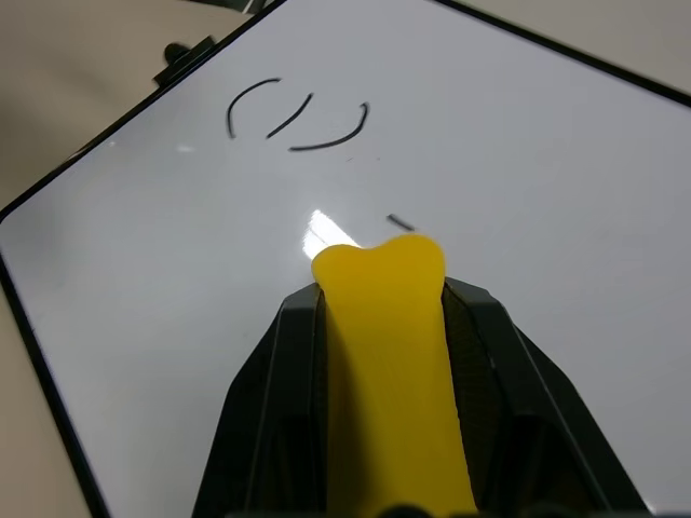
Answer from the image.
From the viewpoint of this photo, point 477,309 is 8.0 cm away.
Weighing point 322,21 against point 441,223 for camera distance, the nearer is point 441,223.
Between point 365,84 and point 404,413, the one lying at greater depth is point 365,84.
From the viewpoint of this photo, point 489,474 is 6.6 cm away.
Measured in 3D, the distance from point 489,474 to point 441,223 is 7.9 cm.
